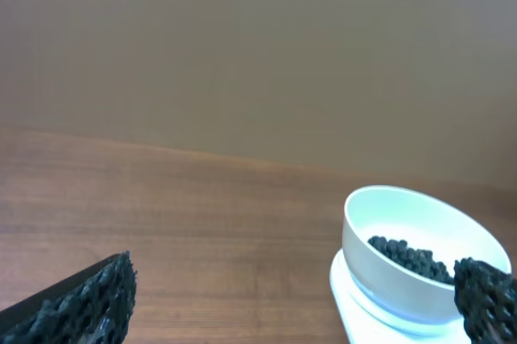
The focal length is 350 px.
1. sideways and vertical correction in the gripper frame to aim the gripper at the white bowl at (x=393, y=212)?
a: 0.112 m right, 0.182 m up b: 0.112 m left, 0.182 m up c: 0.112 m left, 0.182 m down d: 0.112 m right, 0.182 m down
d
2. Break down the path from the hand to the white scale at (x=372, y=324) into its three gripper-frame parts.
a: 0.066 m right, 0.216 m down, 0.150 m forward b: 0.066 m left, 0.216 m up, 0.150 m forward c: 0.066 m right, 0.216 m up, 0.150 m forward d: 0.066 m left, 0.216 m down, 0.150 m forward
a
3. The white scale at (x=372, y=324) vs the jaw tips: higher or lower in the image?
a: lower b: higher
a
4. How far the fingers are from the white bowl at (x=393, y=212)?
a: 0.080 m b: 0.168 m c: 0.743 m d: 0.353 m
d
